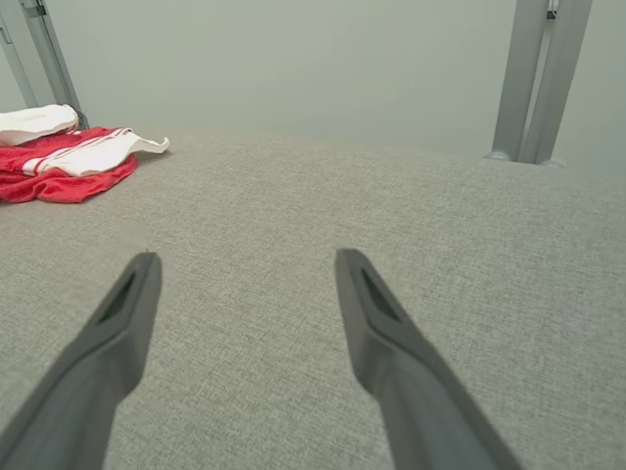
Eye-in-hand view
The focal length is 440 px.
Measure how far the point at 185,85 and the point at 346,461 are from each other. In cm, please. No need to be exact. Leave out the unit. 87
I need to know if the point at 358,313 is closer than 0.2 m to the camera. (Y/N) Y.
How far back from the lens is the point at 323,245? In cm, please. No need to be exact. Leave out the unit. 30
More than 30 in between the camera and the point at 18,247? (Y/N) N.
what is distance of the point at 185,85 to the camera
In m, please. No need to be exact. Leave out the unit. 0.90
